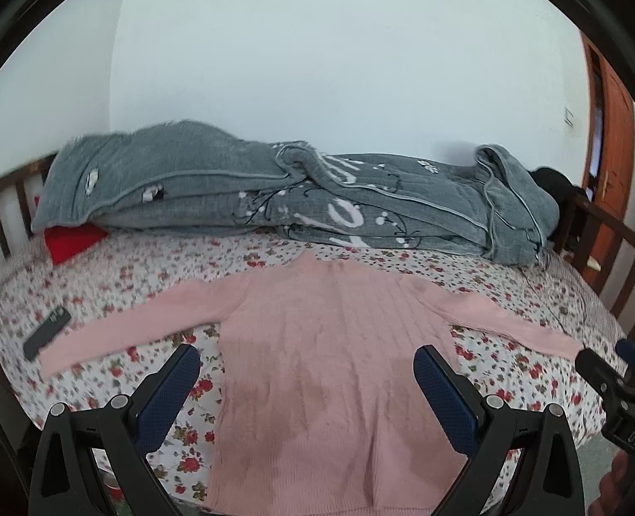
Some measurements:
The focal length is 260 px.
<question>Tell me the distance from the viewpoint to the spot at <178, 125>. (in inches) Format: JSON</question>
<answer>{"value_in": 25.5}</answer>
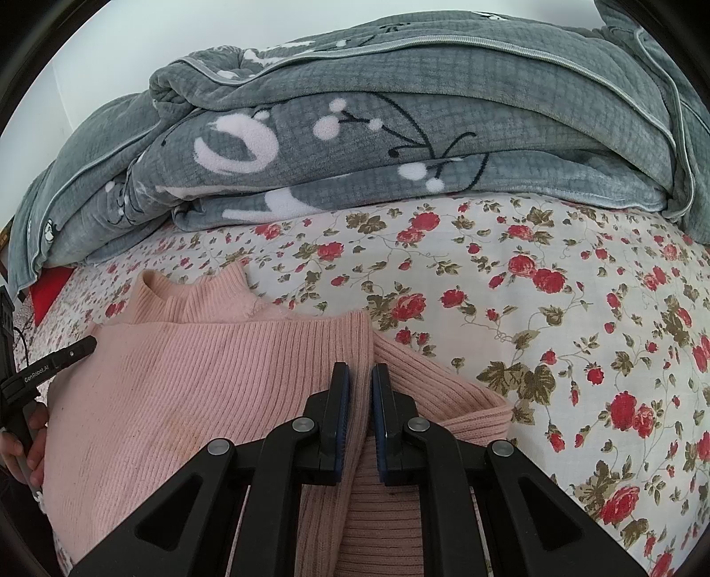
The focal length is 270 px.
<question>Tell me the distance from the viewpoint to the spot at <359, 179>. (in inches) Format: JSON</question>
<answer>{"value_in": 8.3}</answer>
